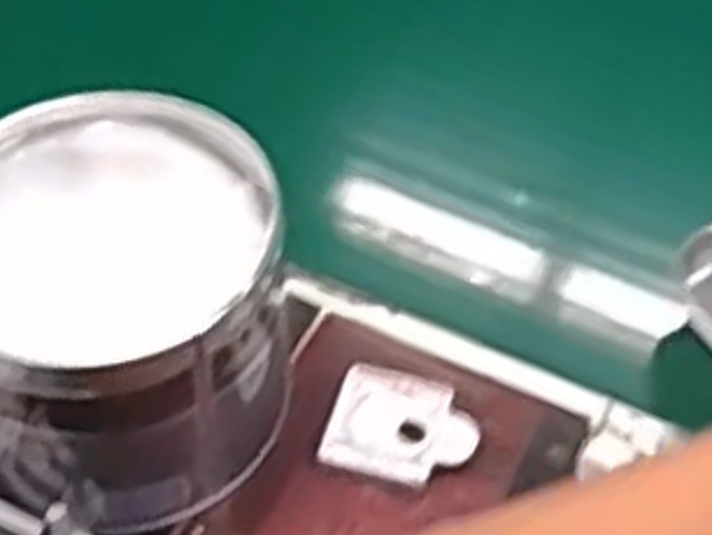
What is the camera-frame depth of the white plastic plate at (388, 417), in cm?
54.6
